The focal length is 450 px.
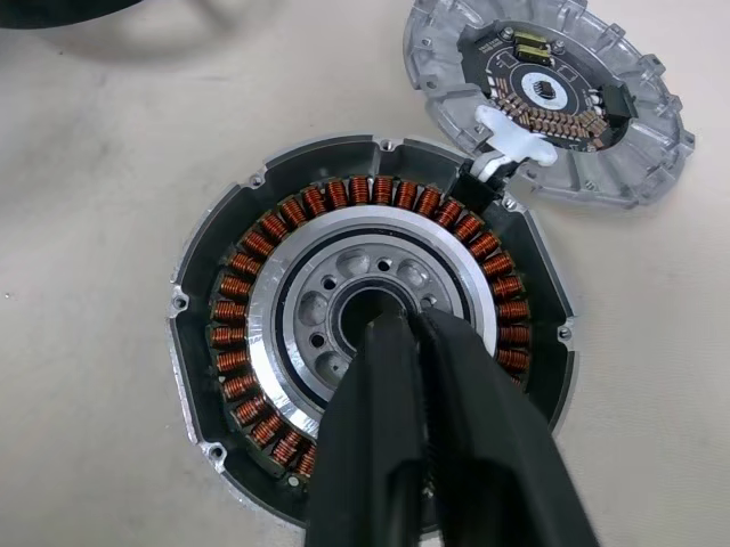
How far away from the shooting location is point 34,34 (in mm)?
150

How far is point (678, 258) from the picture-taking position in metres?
0.143

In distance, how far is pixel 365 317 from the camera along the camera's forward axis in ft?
0.367

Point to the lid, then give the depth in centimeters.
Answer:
(549, 98), 14.0 centimeters

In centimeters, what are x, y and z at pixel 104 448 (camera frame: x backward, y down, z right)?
(-11.8, 4.6, -6.8)

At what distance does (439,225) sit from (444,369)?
0.056 m

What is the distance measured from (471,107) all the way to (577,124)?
0.038 meters

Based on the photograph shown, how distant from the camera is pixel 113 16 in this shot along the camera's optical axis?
0.152 metres

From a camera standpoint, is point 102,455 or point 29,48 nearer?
point 102,455

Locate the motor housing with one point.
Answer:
(370, 313)

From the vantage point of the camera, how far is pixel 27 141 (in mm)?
141

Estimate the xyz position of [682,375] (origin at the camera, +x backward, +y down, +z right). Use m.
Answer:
(-0.134, 0.030, 0.097)

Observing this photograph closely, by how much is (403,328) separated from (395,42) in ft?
0.384

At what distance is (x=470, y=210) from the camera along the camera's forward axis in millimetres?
123

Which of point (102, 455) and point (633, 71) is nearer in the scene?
point (102, 455)

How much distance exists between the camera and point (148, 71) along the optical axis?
0.485 ft

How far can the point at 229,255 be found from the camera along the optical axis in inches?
4.51

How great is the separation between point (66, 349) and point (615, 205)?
15.8 cm
